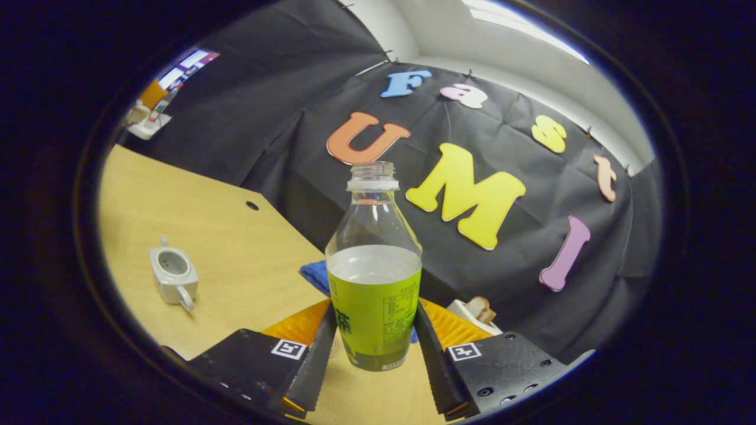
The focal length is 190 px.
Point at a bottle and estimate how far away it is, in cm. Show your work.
Location: (374, 249)
Endpoints: (328, 271), (421, 261)
Apparent span = sqrt((421 - 328)^2 + (271 - 261)^2) = 94 px
Physical span: about 5.4 cm
Distance from the camera = focal length * physical span / apparent span = 190 * 5.4 / 94 = 10.9 cm
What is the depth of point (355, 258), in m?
0.100
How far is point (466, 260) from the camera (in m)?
0.535
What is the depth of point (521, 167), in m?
0.564
